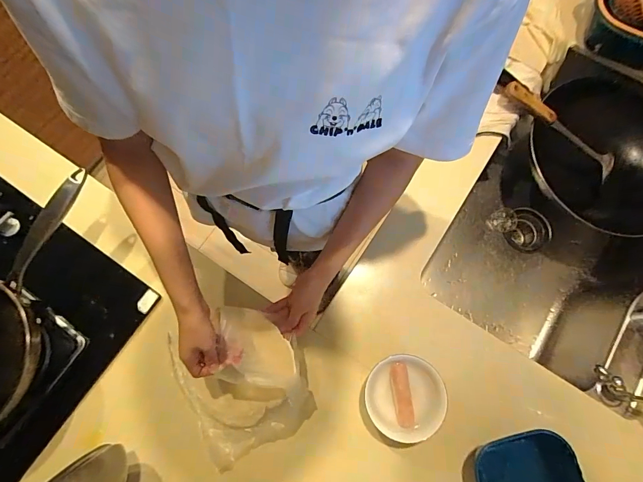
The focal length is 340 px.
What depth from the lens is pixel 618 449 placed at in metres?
0.580

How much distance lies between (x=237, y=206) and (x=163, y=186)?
10.5 centimetres

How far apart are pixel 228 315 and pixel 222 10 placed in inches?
17.98

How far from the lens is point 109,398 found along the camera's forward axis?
0.574 m

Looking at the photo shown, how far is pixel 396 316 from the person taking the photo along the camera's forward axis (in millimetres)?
633

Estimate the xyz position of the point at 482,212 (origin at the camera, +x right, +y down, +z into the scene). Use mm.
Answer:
(417, -75, 881)

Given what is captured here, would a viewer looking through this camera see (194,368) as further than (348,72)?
Yes

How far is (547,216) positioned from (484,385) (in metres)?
0.509

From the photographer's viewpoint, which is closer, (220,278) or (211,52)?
(211,52)

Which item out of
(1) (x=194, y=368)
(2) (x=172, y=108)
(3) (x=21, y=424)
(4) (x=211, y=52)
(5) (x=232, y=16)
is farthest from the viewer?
(3) (x=21, y=424)

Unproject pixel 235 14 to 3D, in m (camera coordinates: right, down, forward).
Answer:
(-0.055, -0.145, 0.219)

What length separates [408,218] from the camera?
668mm

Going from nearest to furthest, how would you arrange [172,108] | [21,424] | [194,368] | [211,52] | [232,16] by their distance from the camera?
1. [232,16]
2. [211,52]
3. [172,108]
4. [194,368]
5. [21,424]

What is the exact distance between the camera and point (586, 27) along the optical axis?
0.726m

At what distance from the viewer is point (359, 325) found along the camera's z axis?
0.631 m

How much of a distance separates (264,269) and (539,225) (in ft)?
3.223

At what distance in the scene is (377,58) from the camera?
0.244m

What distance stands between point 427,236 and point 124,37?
1.795 ft

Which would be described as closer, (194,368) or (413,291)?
(194,368)

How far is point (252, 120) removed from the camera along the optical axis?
29.1 centimetres

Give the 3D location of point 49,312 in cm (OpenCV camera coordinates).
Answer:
(-48.3, 12.6, 60.4)

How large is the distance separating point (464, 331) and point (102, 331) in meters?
0.701

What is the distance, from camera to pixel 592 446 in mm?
608
